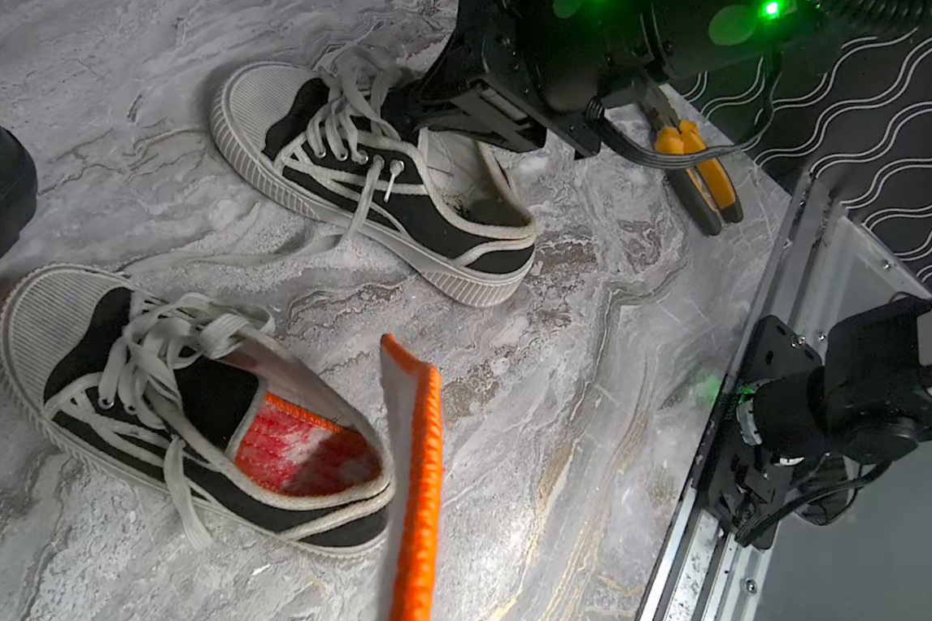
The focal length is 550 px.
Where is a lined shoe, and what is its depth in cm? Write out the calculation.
Pixel: (176, 421)
Edges: (24, 277), (381, 537)
Size in the image = sqrt((381 - 24)^2 + (537 - 277)^2) = 442 px
Physical size: about 23.4 cm
Depth = focal length * physical size / size in the image = 550 * 23.4 / 442 = 29.1 cm
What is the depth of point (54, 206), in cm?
34.5
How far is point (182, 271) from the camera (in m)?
0.359
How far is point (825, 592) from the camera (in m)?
0.448
